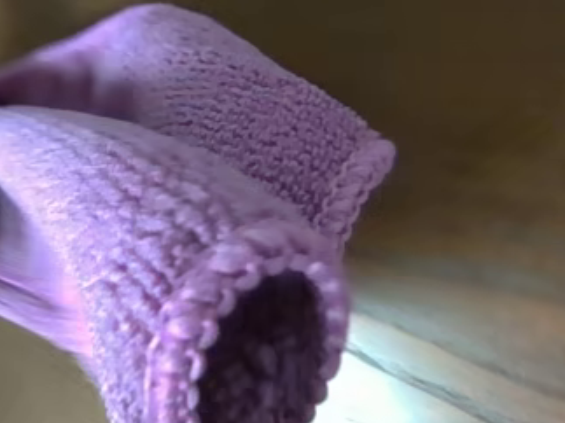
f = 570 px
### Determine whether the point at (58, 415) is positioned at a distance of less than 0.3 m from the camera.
Yes

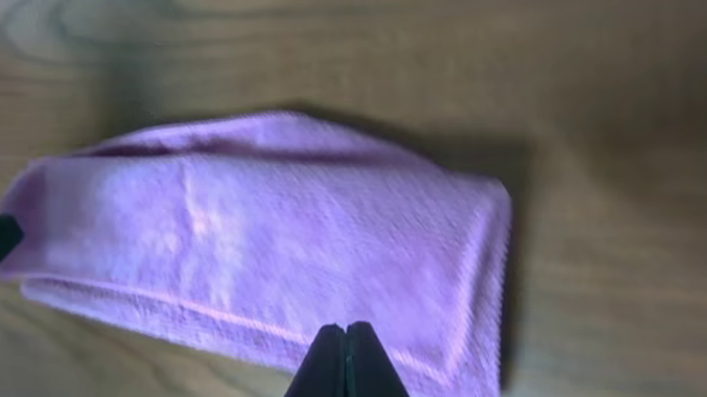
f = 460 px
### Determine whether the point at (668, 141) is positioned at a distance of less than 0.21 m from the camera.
Yes

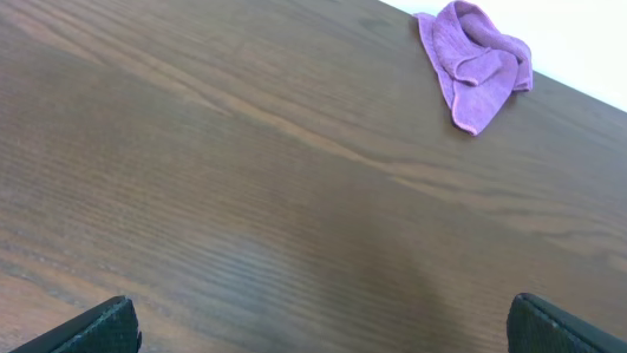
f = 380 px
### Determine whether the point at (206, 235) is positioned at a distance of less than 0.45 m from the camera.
Yes

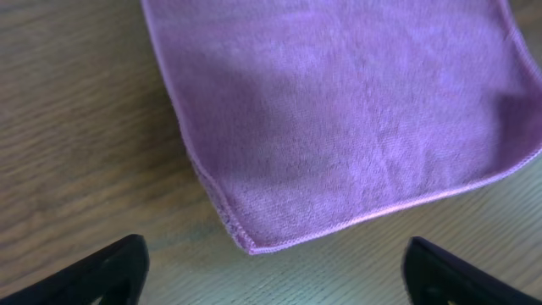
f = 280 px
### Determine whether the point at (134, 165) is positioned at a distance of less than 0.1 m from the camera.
No

